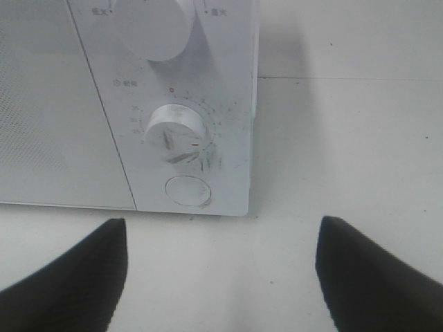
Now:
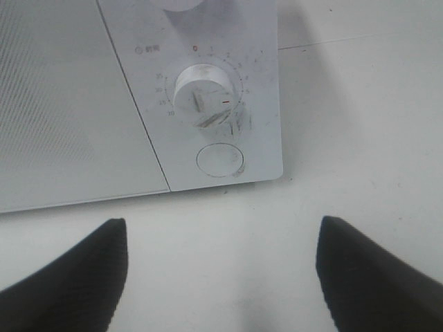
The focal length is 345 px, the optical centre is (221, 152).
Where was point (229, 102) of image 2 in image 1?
[198, 145]
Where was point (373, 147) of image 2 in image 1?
[341, 196]
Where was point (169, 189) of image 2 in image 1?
[136, 208]
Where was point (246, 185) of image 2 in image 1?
[212, 215]
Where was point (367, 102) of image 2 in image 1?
[346, 147]
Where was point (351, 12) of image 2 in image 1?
[352, 50]
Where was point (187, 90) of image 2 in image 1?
[158, 129]
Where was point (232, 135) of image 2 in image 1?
[201, 170]
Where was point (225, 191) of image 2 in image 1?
[192, 218]
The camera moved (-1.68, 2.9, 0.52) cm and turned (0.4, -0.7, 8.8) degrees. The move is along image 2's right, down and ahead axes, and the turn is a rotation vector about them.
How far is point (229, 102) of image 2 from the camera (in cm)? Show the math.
In image 1: (198, 145)
Lens distortion: small
Corrected for the turn = (198, 145) rotated by (-0.4, 0.7, -8.8) degrees = (202, 151)
Disparity in y = 151 − 102 = 49 px
Pixels from centre = 151 − 152 = -1 px
Depth = (focal length × move down − pixels from centre × move ahead) ÷ disparity = (345 × 2.9 − (-1) × 0.52) ÷ 49 = (1000.5 − (-0.52)) ÷ 49 = 1001.02 ÷ 49 = 20.4 cm
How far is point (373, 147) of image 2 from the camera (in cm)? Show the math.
In image 1: (341, 196)
Lens distortion: small
Corrected for the turn = (341, 196) rotated by (-0.4, 0.7, -8.8) degrees = (351, 179)
Disparity in y = 179 − 147 = 32 px
Pixels from centre = 179 − 152 = 27 px
Depth = (focal length × move down − pixels from centre × move ahead) ÷ disparity = (345 × 2.9 − 27 × 0.52) ÷ 32 = (1000.5 − 14.04) ÷ 32 = 986.46 ÷ 32 = 30.8 cm
